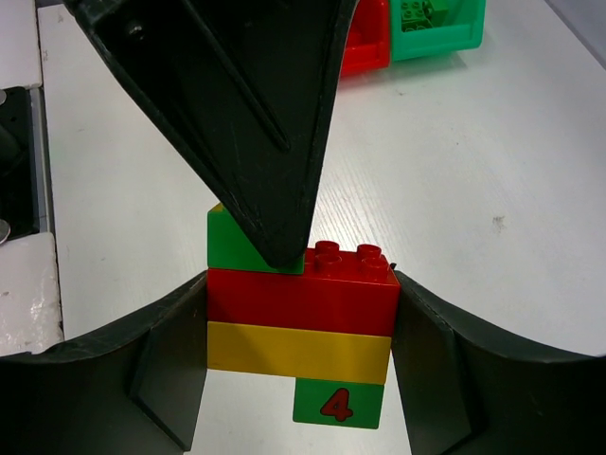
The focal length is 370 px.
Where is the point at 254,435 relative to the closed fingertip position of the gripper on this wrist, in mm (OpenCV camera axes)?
(-37, 151, 154)

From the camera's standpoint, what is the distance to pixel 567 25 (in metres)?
0.539

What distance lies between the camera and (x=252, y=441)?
0.988 feet

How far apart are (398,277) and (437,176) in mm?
312

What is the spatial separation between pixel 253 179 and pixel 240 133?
13mm

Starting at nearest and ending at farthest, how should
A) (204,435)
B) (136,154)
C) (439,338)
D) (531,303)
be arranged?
(439,338)
(204,435)
(531,303)
(136,154)

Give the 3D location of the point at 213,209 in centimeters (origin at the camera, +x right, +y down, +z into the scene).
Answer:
(-2.8, -0.5, 12.1)

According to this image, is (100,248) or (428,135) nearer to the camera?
(100,248)

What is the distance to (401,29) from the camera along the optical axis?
0.422 meters

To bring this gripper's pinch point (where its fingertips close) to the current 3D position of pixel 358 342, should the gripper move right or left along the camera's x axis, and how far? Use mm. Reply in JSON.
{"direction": "right", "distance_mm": 19}

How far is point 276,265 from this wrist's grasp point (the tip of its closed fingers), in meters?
0.033

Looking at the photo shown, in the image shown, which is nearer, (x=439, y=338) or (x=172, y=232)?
(x=439, y=338)

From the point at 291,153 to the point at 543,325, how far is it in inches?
14.06

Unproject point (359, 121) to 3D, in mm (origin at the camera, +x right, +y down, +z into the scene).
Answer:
(70, -122, 439)

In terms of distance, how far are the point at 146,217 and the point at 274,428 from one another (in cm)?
23.4

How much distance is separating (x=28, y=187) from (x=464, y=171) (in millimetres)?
468

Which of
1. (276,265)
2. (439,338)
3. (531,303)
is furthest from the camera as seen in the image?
(531,303)

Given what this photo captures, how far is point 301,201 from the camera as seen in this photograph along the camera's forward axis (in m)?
0.108

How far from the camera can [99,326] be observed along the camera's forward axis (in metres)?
0.335

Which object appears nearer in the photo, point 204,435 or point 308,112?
point 308,112

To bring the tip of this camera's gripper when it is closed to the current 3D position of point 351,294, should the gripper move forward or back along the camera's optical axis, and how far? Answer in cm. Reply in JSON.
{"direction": "back", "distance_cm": 2.8}

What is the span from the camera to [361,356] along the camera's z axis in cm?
12.4

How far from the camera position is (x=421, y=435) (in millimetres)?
101

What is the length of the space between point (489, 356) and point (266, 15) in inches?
3.28

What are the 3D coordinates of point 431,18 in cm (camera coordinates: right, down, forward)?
(17.1, -26.9, 47.9)

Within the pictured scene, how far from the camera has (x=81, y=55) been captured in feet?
1.539

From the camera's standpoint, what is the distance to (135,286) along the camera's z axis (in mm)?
350
